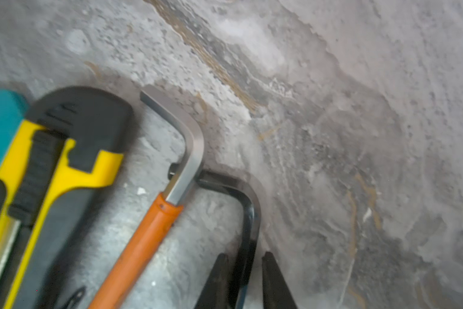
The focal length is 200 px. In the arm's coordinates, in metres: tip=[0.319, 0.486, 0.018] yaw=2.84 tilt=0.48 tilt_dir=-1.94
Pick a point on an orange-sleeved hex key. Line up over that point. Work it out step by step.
Orange-sleeved hex key: at (162, 213)
Spot straight below the gripper: (241, 263)
Gap right in the image ≈ -0.034 m
Gap up in the image ≈ 0.025 m
Image right, in the arm's axes = (cos(yaw), sin(yaw)) = (cos(2.84), sin(2.84)) = (-0.955, 0.297)
Image up, in the arm's axes = (-sin(yaw), cos(yaw)) = (-0.297, -0.955)
Move = gap right × image right + gap up × image up = -0.034 × (-0.955, 0.297) + 0.025 × (-0.297, -0.955) = (0.025, -0.034) m
Goal = tip + move = (0.319, 0.486) + (0.025, -0.034) = (0.344, 0.452) m
Distance to move = √(0.025² + (-0.034)²) = 0.042 m
Lined up before moving (within 0.02 m)? 0.042 ≥ 0.02, so no
